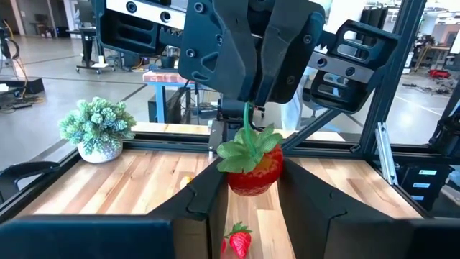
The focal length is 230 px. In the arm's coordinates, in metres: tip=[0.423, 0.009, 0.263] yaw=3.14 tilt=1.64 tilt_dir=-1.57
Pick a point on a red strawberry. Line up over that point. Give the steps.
Red strawberry: at (254, 173)
Going straight down, the gripper lands at: (252, 171)
Error right in the image ≈ -0.001 m
Error up in the image ≈ -0.012 m
Image right, in the arm's axes = (cos(yaw), sin(yaw)) = (cos(3.14), sin(3.14)) = (-1.000, 0.002)
Image up, in the arm's axes = (-sin(yaw), cos(yaw)) = (-0.002, -1.000)
Move = error right × image right + error up × image up = -0.001 × (-1.000, 0.002) + (-0.012) × (-0.002, -1.000) = (0.001, 0.012) m
Target = tip + move = (0.423, 0.009) + (0.001, 0.012) = (0.424, 0.021) m
Length of the move = √(0.001² + 0.012²) = 0.012 m
Lined up already (within 0.02 m)? 0.012 < 0.02, so yes
